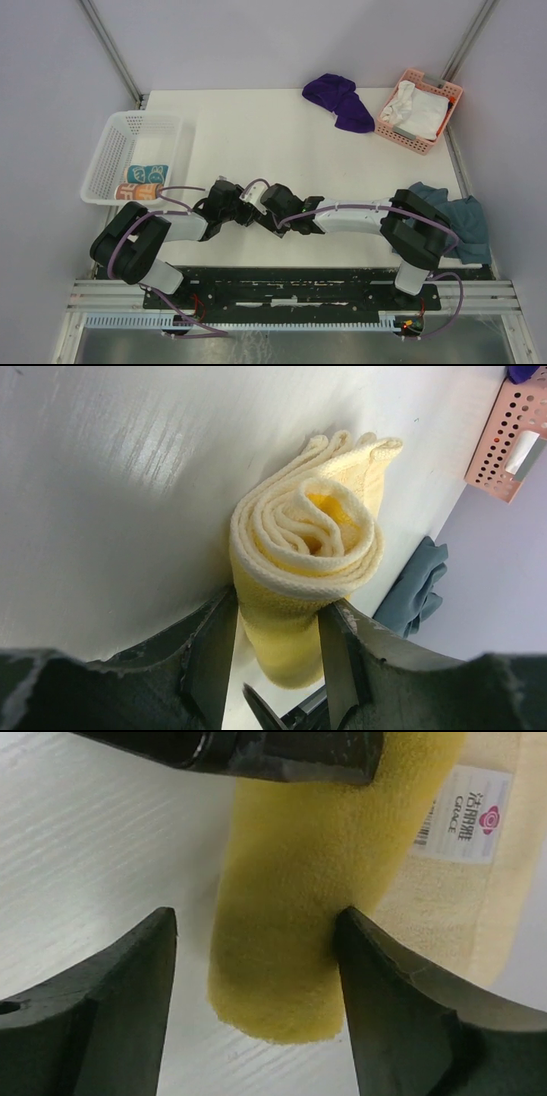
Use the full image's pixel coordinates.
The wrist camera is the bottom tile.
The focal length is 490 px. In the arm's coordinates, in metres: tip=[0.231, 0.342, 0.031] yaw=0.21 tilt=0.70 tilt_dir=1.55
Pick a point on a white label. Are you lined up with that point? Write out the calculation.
White label: pixel (467, 814)
Going straight down, the gripper lands at: (255, 916)
Gap right in the picture ≈ 0.073 m
Gap up in the picture ≈ 0.029 m
Picture right, in the arm's axes = (cos(yaw), sin(yaw)) = (cos(0.21), sin(0.21)) = (0.978, 0.208)
Picture up, in the arm's axes = (-sin(yaw), cos(yaw)) = (-0.208, 0.978)
Move = gap right * picture right + gap up * picture up = 0.073 * (0.978, 0.208) + 0.029 * (-0.208, 0.978) = (0.065, 0.044) m
New position = tip + move = (0.231, 0.342) + (0.065, 0.044) = (0.296, 0.386) m
Distance to move = sqrt(0.065^2 + 0.044^2) = 0.078 m
Lined up (within 0.02 m)? 0.078 >= 0.02, so no
